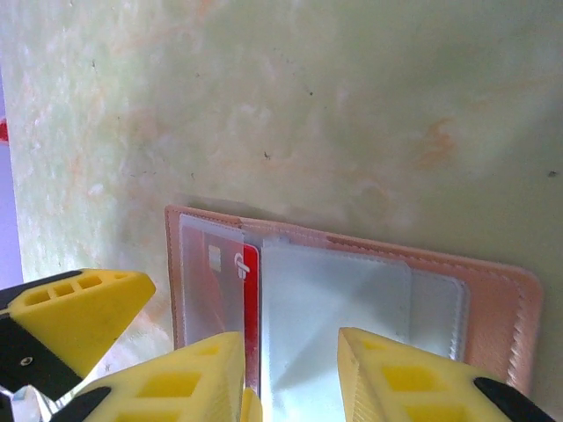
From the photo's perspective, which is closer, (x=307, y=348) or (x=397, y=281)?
(x=397, y=281)

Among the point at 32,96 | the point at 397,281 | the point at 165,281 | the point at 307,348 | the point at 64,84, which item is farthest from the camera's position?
the point at 32,96

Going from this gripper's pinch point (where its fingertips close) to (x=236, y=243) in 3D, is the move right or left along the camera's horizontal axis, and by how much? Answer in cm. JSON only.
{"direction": "left", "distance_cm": 2.3}

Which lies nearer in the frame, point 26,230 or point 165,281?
point 165,281

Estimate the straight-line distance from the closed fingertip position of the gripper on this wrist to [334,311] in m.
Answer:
0.031

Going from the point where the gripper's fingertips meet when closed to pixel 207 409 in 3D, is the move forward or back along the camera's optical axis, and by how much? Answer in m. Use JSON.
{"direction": "back", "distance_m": 0.035}

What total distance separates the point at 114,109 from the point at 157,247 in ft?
0.321

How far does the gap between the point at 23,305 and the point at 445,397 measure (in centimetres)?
17.7

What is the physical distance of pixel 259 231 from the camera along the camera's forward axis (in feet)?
0.460

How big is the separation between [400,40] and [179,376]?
0.103m

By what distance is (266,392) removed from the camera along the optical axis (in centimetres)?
14.7

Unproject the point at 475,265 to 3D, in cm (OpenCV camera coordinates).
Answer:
(5.0, 1.4, 8.9)

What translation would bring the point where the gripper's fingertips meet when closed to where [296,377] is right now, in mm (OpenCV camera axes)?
(3, 29, 41)

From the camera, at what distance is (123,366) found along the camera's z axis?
0.266m

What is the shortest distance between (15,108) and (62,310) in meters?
0.370

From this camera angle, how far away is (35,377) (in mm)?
164

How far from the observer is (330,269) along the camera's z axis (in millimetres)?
119

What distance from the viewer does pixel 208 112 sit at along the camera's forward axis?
0.159 metres

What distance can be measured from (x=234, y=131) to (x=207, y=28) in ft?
0.163

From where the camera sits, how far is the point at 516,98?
0.262 ft

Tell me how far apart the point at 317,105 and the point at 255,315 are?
0.088 meters

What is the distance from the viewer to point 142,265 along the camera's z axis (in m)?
0.223

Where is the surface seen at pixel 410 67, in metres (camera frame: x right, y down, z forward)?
(0.035, -0.041, 0.096)

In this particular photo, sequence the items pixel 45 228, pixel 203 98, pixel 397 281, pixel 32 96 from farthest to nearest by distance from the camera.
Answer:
pixel 45 228
pixel 32 96
pixel 203 98
pixel 397 281

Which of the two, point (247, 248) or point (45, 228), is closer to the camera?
point (247, 248)

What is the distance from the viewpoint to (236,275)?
0.151m

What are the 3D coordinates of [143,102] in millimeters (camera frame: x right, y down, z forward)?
(-81, -63, 198)
